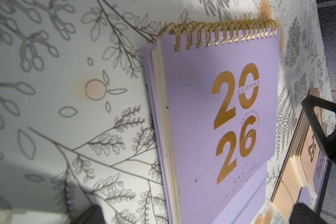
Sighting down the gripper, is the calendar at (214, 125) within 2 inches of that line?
Yep.

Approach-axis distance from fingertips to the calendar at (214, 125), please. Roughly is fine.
2 inches.

